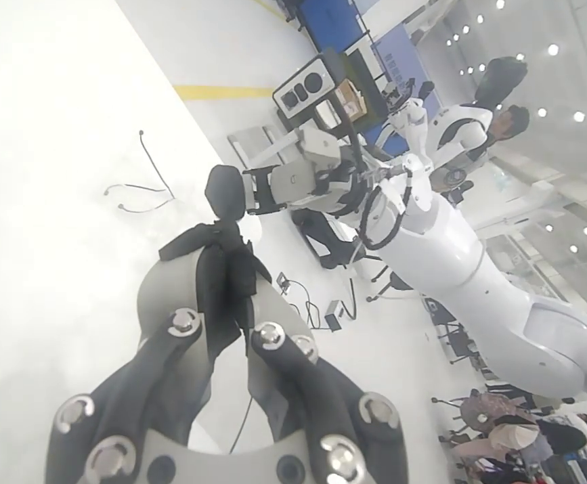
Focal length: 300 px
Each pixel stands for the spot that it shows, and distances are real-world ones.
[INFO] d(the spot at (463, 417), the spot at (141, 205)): 391.1 cm
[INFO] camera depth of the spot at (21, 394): 17.6 cm
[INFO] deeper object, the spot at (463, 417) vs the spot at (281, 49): The spot at (281, 49)
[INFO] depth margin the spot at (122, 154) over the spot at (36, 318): 15.0 cm
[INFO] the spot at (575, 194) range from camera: 552.7 cm
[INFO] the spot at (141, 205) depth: 34.7 cm
